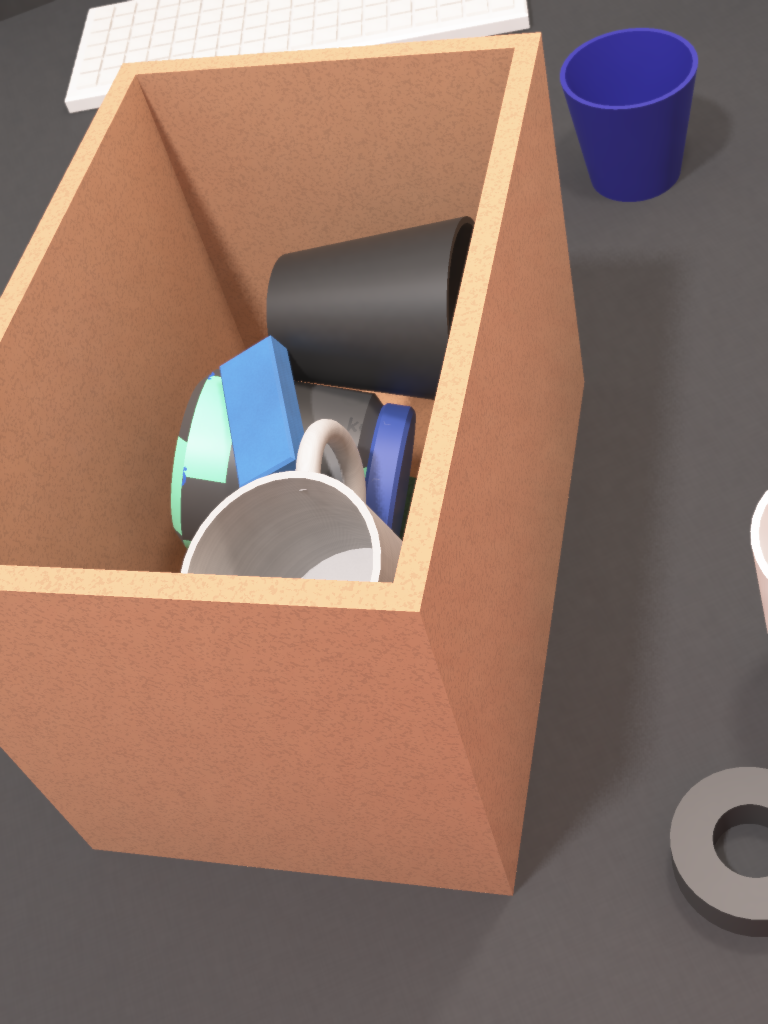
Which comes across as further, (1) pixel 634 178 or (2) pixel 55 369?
(1) pixel 634 178

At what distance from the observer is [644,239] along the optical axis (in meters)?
0.795

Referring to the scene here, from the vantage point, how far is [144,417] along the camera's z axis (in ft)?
2.069

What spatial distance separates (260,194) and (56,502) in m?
0.201

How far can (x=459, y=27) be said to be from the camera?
95.7cm

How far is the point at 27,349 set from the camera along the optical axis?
0.529 m

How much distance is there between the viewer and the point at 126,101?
0.604 metres

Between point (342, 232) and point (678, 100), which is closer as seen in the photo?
point (342, 232)

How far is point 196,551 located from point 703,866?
0.791ft

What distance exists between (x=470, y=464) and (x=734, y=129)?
49.2 centimetres

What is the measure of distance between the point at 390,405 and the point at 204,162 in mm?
161

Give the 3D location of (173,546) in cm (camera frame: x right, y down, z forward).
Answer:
(-10.7, 1.8, 66.6)

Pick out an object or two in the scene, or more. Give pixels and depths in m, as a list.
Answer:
- cup [637, 133]: 0.768 m

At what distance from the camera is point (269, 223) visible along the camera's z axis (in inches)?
26.38

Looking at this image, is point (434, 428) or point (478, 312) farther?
point (478, 312)

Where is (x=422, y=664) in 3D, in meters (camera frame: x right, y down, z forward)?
(0.012, 0.049, 0.415)

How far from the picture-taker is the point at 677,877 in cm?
54.1

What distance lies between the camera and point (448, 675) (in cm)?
43.0
